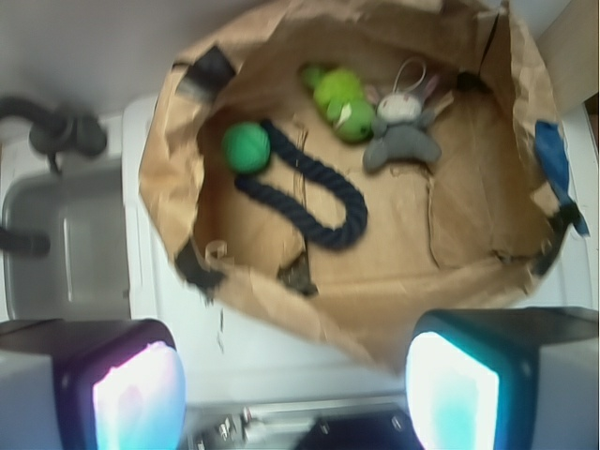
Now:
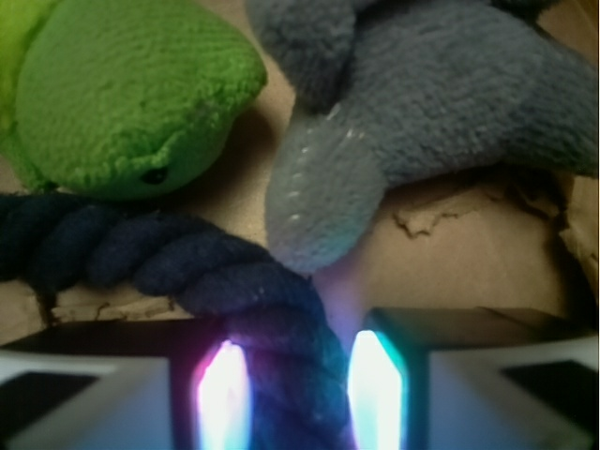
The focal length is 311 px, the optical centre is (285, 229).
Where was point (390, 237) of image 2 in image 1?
[387, 174]
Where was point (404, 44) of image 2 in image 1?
[395, 131]
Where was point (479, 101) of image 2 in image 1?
[406, 143]
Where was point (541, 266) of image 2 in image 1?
[426, 185]
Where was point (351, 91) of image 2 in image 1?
[384, 137]
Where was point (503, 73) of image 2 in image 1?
[412, 139]
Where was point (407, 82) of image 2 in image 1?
[394, 137]
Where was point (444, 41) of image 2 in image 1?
[403, 132]
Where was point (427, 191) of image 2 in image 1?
[401, 160]
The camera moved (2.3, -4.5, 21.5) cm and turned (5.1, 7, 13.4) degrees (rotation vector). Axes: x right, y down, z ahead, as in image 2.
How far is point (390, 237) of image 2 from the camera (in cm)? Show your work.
Match in image 1: (387, 174)
Lens distortion: small
With the camera's turn undone = (387, 174) rotated by (-5.1, -7, -13.4) degrees = (334, 186)
Parallax in x = 334 - 390 = -56 px
Pixels from centre = 334 - 285 = 49 px
Depth = (focal length · move right - pixels from centre · move ahead) / parallax = (311 · 2.3 - 49 · 21.5) / (-56) = (715.3 - 1053.5) / (-56) = -338.2 / (-56) = 6.0 cm
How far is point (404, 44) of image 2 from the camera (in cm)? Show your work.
Match in image 1: (395, 131)
Lens distortion: too large to triangulate
Depth by eye ≈ 4.1 cm
